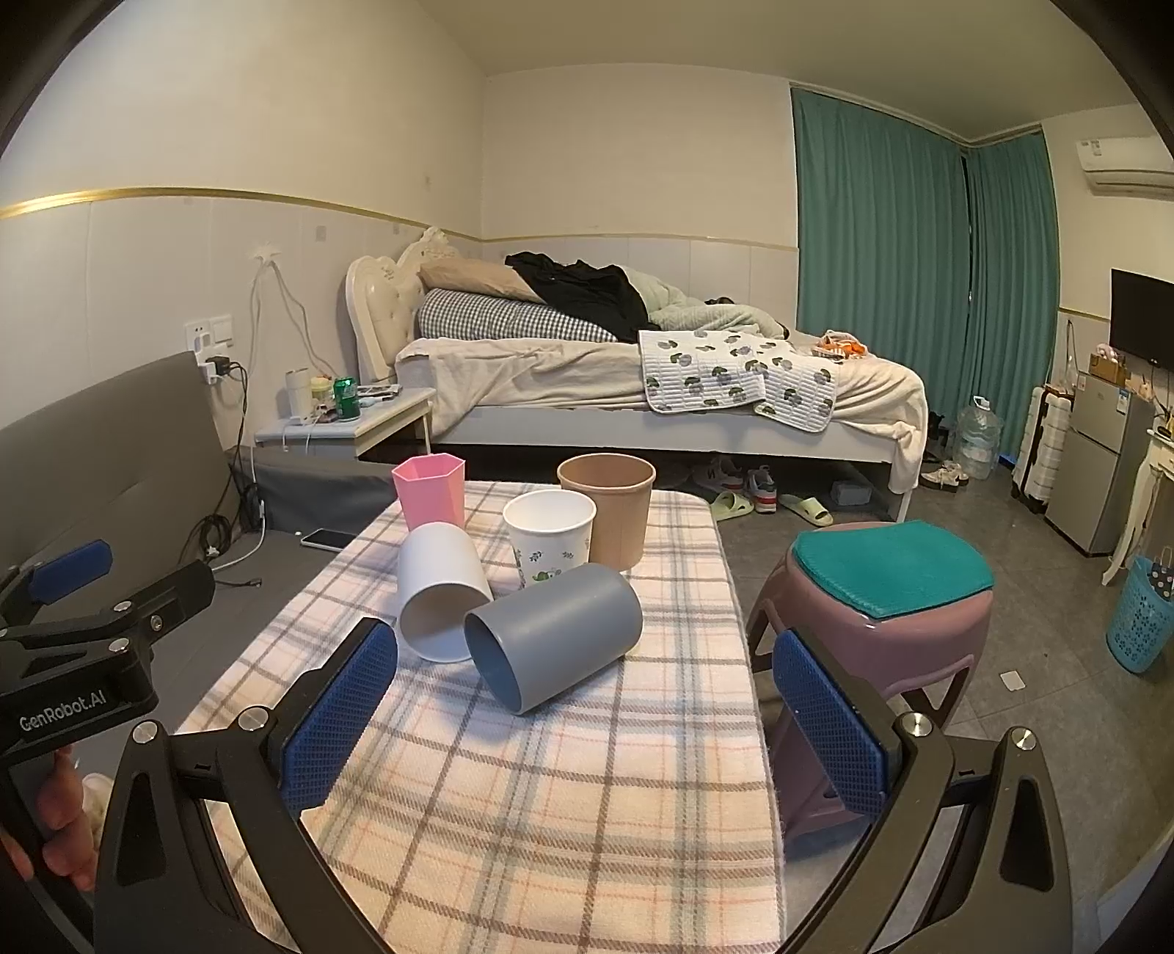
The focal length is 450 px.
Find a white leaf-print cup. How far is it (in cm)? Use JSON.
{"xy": [551, 535], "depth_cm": 32.2}
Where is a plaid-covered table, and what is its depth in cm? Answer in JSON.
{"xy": [551, 793], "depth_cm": 20.8}
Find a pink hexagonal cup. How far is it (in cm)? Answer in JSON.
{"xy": [431, 487], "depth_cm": 38.1}
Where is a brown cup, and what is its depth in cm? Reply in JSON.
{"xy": [607, 505], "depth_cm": 38.3}
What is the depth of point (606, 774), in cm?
22.0
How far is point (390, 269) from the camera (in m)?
1.530
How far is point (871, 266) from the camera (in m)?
2.403
